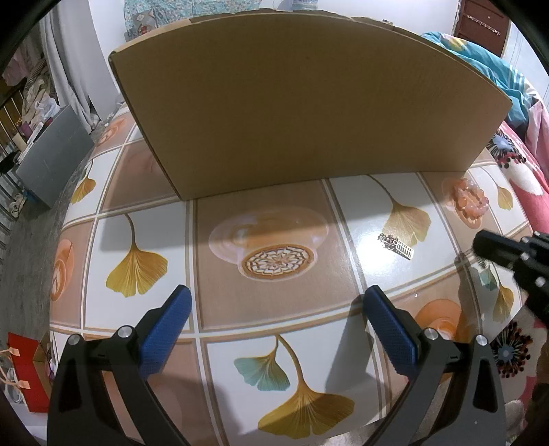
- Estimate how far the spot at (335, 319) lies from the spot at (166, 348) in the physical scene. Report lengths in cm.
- about 8.8 cm
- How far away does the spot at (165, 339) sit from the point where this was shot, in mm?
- about 75 mm
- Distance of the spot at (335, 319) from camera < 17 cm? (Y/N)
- Y
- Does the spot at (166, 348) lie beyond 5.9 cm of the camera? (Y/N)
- Y
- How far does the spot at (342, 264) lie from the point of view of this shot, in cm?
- about 12.2 cm
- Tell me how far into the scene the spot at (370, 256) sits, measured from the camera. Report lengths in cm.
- about 12.3 cm
